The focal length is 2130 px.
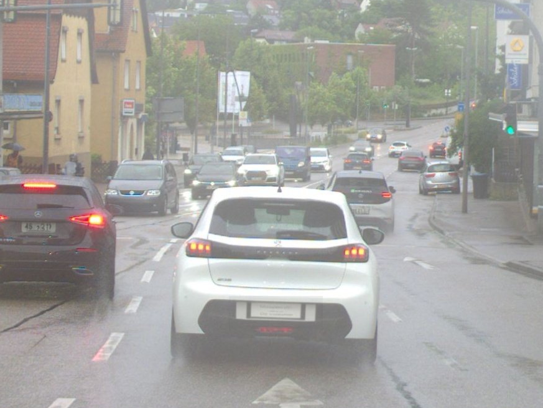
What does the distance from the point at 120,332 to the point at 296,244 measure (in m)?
3.98

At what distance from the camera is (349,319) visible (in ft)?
53.7

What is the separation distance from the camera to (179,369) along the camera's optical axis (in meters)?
16.4

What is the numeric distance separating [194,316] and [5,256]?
8.14m

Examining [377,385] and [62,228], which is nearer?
[377,385]

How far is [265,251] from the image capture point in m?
16.4

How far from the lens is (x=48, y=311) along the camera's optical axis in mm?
22520

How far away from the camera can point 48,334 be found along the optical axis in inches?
781

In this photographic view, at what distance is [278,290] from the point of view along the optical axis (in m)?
16.4

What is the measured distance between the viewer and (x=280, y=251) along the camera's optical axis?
16.4 m

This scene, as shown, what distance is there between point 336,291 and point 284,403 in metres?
2.26

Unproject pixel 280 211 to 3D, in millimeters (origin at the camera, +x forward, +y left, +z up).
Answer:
(16628, -70, -56)

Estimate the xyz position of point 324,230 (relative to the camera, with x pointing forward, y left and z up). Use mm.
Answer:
(16585, -409, -207)

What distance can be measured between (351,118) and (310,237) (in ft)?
3.21

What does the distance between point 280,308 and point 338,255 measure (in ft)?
1.98

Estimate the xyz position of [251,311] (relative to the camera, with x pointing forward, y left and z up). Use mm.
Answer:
(16400, 152, -820)

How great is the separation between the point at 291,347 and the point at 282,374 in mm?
303

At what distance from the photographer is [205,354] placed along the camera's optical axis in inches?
646

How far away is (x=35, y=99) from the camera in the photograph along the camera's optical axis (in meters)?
75.0
